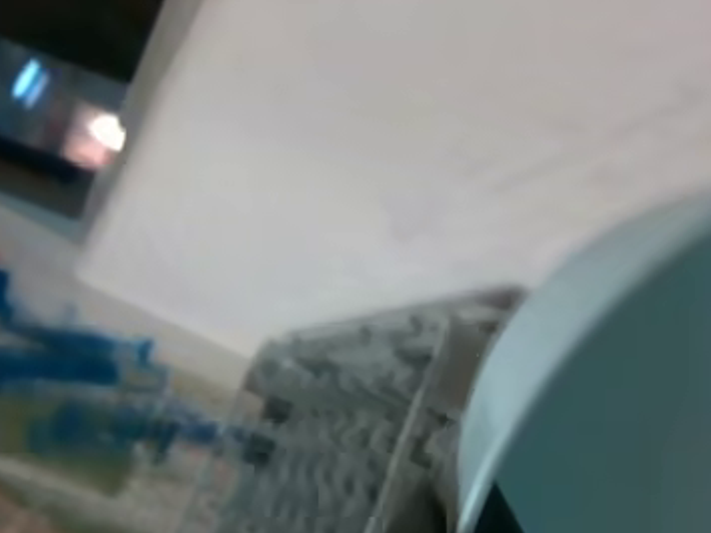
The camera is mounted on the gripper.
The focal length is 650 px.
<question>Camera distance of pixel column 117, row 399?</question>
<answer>Estimated at 102.4 cm.</answer>
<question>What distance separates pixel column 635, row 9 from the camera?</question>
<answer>Roughly 27.6 cm from the viewpoint.</answer>
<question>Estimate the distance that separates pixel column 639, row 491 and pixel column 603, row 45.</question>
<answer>Approximately 24.2 cm.</answer>
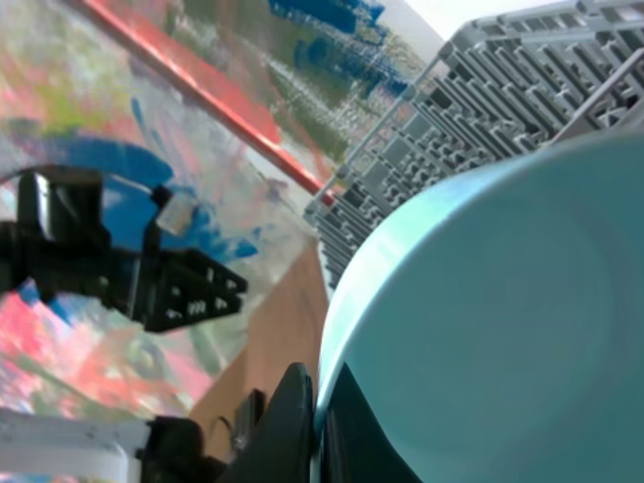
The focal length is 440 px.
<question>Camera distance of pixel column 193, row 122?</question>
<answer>Estimated at 95.9 cm.</answer>
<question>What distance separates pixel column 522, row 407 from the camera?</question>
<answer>Roughly 14.1 cm from the viewpoint.</answer>
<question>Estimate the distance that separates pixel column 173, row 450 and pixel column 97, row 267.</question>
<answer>Approximately 26.2 cm.</answer>
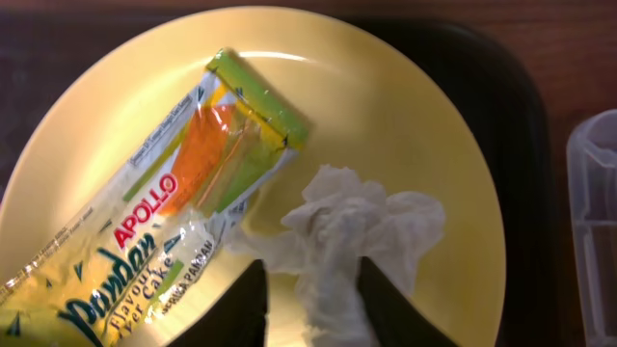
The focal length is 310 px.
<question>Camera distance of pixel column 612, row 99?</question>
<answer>Estimated at 13.8 cm.</answer>
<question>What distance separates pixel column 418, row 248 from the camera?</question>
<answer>Roughly 10.9 cm from the viewpoint.</answer>
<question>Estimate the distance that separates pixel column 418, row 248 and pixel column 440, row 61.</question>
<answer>Approximately 8.9 cm.</answer>
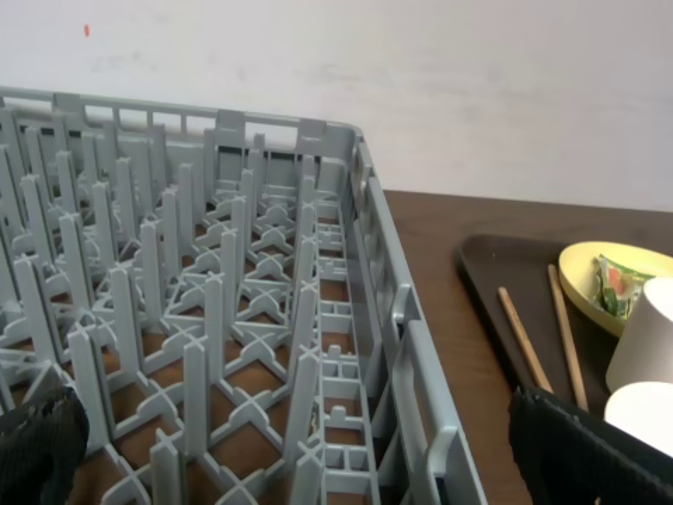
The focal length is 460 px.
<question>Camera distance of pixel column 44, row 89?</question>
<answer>Estimated at 51.3 cm.</answer>
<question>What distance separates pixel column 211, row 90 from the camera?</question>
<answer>Roughly 54.4 cm from the viewpoint.</answer>
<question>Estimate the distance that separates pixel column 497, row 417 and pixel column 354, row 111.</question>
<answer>Approximately 40.2 cm.</answer>
